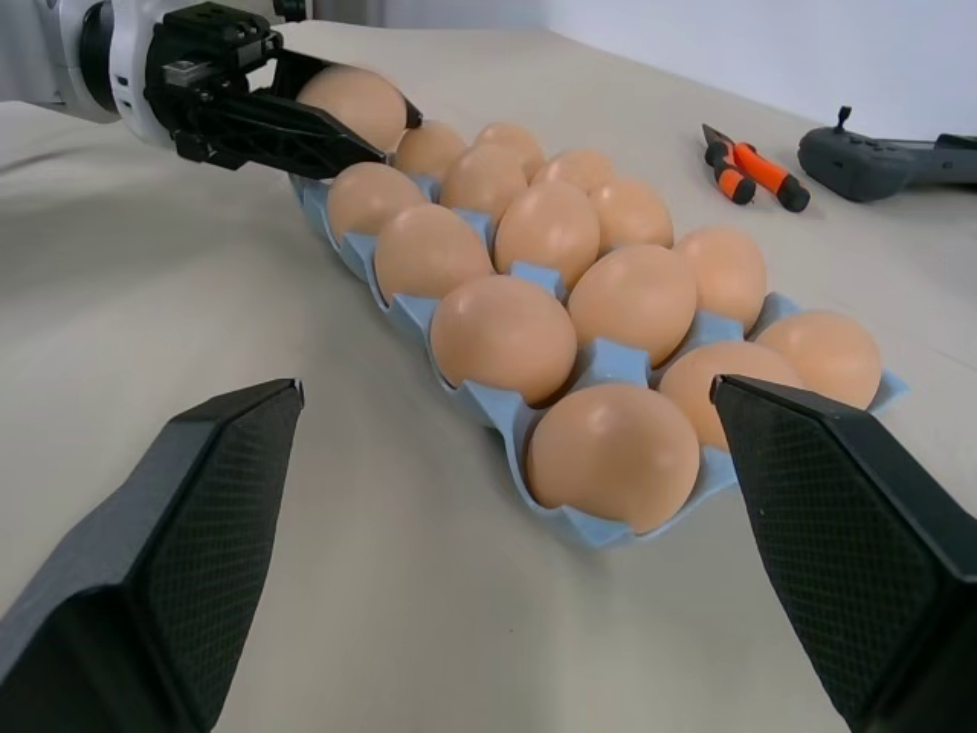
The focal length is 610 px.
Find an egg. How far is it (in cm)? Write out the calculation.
Location: (499, 329)
Opposite edges: (432, 319), (575, 353)
Size in pixels = sqrt((575 - 432)**2 + (353 - 319)**2) = 147 px
Actual size ~ 4.5 cm
Depth = focal length * actual size / size in pixels = 610 * 4.5 / 147 = 18.7 cm
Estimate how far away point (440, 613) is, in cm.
14.9
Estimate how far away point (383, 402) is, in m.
0.209
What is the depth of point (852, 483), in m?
0.067
